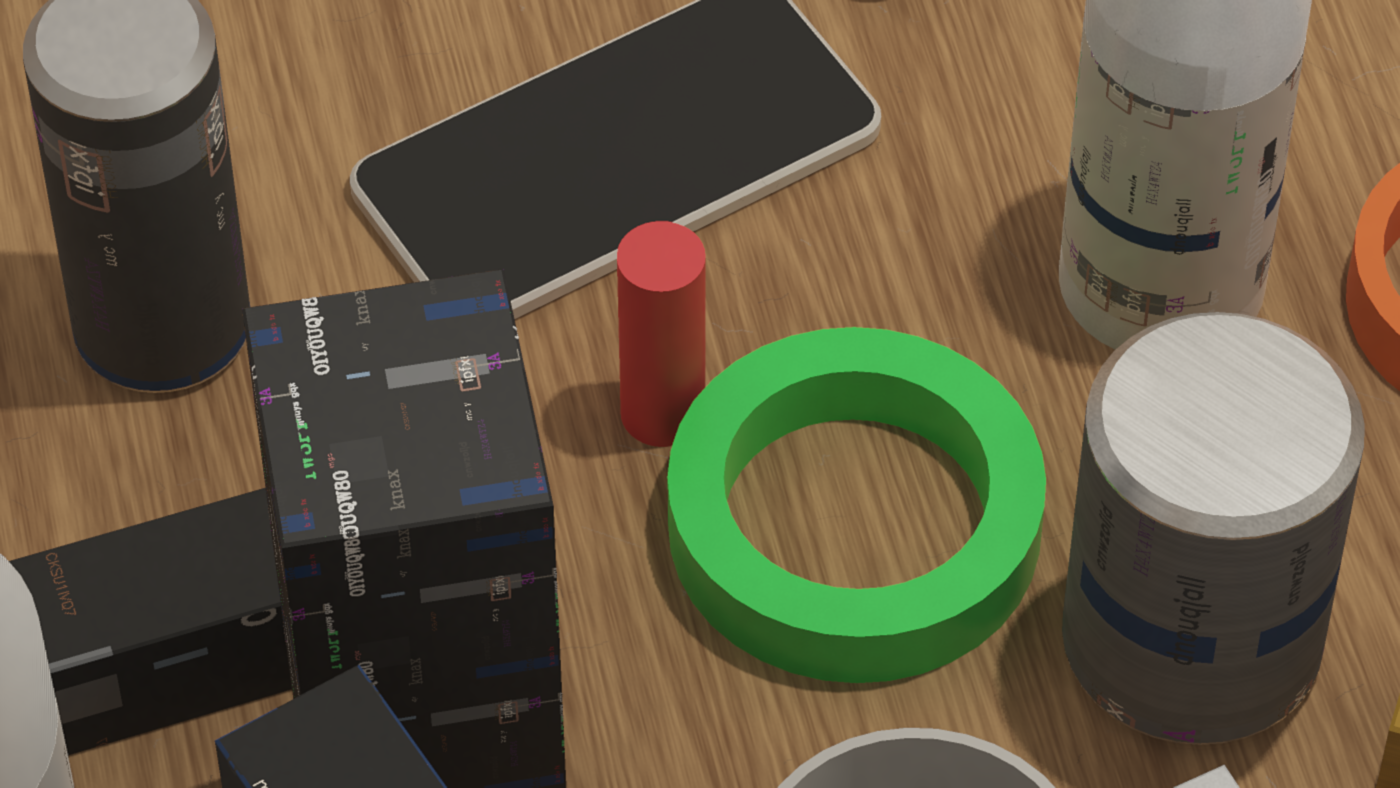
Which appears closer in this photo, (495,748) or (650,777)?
(495,748)

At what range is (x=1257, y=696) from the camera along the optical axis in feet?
4.217

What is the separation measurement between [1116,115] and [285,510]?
1.032 feet

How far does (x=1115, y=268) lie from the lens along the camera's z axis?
4.454 ft

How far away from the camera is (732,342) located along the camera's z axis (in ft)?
4.555

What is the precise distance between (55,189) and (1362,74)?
1.355 feet

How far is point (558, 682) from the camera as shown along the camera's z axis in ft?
3.827

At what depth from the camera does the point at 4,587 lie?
1.095m

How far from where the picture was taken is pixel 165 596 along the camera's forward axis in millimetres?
1282

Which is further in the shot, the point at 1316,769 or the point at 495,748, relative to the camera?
the point at 1316,769

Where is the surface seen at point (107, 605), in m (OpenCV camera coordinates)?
(-0.163, 0.058, 1.280)

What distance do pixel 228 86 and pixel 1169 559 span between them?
0.372 m

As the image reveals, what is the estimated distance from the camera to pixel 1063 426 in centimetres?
137.0

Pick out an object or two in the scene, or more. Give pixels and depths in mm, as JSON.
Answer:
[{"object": "cylinder", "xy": [660, 328], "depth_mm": 1319}]

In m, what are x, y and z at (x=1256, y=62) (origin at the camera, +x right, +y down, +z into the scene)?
(0.153, -0.091, 1.279)

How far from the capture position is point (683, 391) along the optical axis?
134.6 cm

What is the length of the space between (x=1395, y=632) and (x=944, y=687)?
0.427 feet

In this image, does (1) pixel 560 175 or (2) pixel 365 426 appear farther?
(1) pixel 560 175
